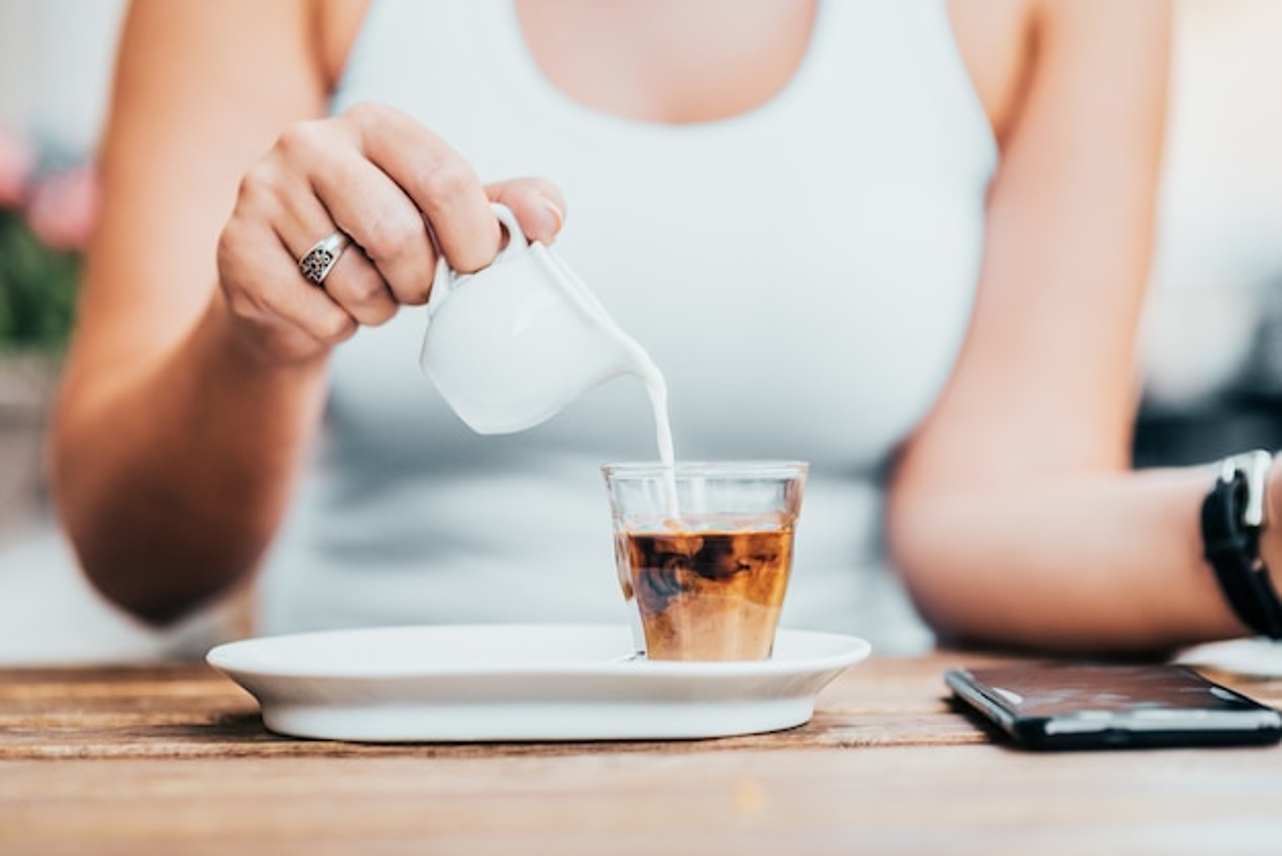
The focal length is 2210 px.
larger camera distance the spot at pixel (1074,621) or the glass cup @ (705,553) = spot at pixel (1074,621)
larger camera distance the spot at pixel (267,412) or the spot at pixel (433,228) = spot at pixel (267,412)
range to the white creamer pitcher @ (521,338) (inches) = 28.6
range the white creamer pitcher @ (521,338) to the white saucer @ (527,680) (inches) = 4.9
the white saucer @ (527,680) depth value (inches) = 25.9
the spot at pixel (343,152) camera distance (inches) = 28.6
